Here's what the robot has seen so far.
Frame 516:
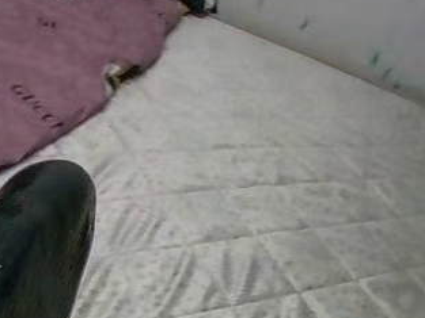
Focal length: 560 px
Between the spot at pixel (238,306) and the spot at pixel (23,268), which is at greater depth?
The spot at pixel (238,306).
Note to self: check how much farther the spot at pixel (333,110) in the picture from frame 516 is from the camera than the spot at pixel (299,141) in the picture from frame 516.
14.4 centimetres.
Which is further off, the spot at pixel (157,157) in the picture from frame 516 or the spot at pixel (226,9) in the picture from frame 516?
The spot at pixel (226,9) in the picture from frame 516.
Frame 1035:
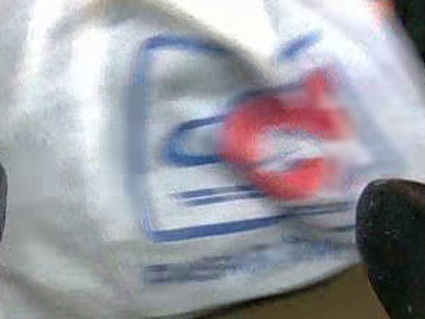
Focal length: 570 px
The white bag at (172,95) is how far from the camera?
26.7 centimetres.
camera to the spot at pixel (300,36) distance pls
31.4 centimetres.
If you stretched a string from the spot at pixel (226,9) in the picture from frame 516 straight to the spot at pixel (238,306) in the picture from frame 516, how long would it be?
87.8 centimetres.
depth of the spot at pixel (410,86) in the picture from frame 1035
37.3 centimetres.
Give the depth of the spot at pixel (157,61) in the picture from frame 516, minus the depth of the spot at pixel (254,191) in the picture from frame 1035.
71.7 centimetres.
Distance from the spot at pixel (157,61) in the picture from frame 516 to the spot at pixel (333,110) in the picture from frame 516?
34.5 centimetres.
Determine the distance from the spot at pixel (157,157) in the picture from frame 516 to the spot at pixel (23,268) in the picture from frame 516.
69.0 centimetres.
